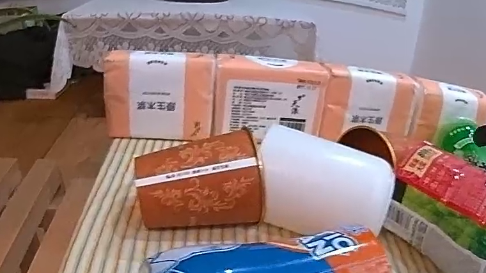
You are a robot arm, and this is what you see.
If the wrist camera rolled 180 degrees about its lens axis, on which side of the white plastic cup located at <318, 184> would the orange patterned cup located at <208, 181> appear, left or right?
=> right
If the white plastic cup located at <318, 184> started tipping sideways toward the orange patterned cup located at <208, 181>, which side of the white plastic cup located at <318, 184>, right or left as the camera sees it, would need a brace?
=> left
